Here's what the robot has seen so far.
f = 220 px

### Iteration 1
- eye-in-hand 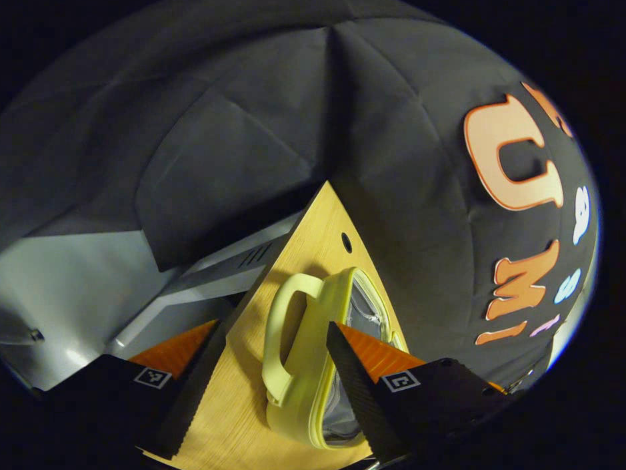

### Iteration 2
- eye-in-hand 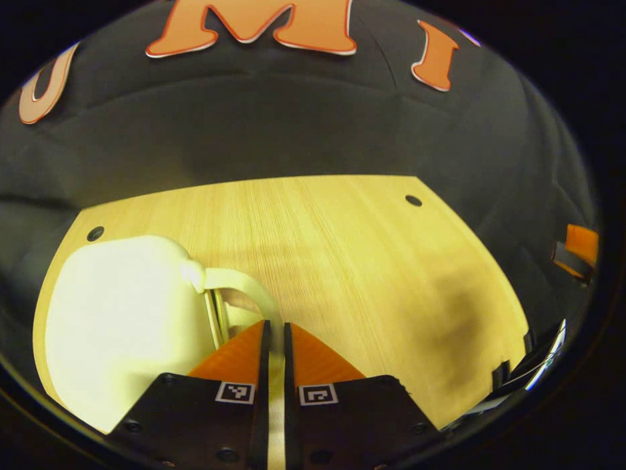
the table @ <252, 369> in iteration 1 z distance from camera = 6 in
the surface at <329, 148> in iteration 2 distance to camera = 16 in
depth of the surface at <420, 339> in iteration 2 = 12 in
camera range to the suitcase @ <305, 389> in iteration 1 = 6 in
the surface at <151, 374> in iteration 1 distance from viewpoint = 2 in
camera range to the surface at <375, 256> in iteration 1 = 29 in
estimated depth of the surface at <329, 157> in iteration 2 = 17 in
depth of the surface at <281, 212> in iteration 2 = 17 in
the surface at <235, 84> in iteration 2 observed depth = 9 in
